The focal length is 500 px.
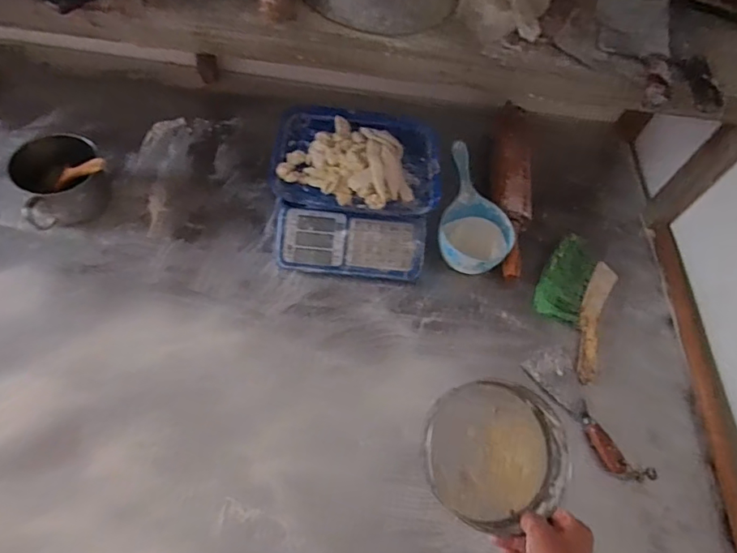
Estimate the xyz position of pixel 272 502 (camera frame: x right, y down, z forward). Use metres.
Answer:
(-0.134, 0.312, 0.685)

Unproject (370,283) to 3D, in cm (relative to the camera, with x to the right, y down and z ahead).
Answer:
(0.3, 1.2, 86.5)

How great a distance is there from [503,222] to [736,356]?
0.415m

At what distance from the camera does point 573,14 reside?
0.799m

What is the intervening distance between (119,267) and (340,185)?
15.75 inches

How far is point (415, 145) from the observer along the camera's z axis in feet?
3.080

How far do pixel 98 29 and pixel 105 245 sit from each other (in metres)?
0.338

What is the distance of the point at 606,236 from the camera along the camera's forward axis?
3.251ft

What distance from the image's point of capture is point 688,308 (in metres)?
0.896

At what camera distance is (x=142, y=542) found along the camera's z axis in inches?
25.45

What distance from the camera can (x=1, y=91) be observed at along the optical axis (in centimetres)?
105.6

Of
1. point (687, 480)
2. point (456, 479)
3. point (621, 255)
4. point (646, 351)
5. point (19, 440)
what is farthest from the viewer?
point (621, 255)

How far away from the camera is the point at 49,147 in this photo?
0.845 m

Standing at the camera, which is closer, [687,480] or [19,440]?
[19,440]

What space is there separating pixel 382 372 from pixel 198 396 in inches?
11.17

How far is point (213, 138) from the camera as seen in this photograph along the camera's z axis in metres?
1.024

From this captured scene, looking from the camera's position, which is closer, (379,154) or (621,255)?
(379,154)

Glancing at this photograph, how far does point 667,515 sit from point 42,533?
851mm

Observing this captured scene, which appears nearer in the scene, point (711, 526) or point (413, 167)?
point (711, 526)

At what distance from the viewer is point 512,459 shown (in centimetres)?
61.8

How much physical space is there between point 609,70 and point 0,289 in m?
1.003

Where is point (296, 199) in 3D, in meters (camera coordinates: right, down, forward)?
(-0.122, -0.129, 0.835)

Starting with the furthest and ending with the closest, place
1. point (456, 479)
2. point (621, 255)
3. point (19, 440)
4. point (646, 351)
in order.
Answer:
point (621, 255)
point (646, 351)
point (19, 440)
point (456, 479)
